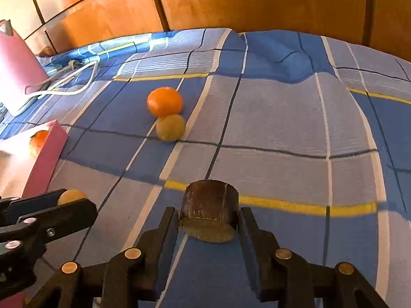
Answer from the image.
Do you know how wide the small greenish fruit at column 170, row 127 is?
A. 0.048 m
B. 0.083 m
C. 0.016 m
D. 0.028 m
D.
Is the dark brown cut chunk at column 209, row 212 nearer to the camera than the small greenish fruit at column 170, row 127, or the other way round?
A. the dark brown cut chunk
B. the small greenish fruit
A.
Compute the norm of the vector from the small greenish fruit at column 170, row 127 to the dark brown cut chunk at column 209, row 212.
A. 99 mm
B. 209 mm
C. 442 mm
A.
